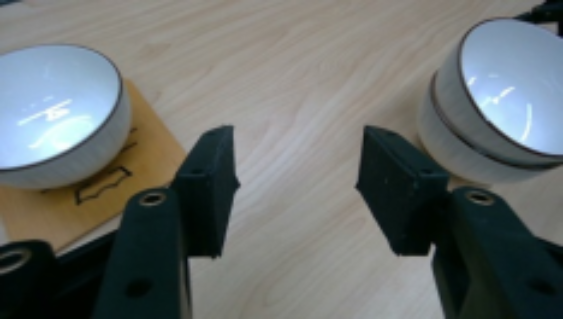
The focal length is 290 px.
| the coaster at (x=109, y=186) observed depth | 23.7 centimeters |
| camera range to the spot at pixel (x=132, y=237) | 6.2 centimeters |
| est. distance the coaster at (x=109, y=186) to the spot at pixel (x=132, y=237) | 20.7 centimeters |
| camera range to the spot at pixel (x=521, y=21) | 21.6 centimeters |
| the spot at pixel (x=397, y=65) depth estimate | 34.8 centimeters |
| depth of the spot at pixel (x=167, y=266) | 5.4 centimeters |
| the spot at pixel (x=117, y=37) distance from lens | 34.4 centimeters |
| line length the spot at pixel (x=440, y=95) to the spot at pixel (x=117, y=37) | 35.6 centimeters |
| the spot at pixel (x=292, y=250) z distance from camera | 22.4 centimeters |
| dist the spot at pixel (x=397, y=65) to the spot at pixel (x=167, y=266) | 36.2 centimeters |
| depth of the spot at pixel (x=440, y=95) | 22.2 centimeters |
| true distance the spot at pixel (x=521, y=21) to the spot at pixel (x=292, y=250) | 24.5 centimeters |
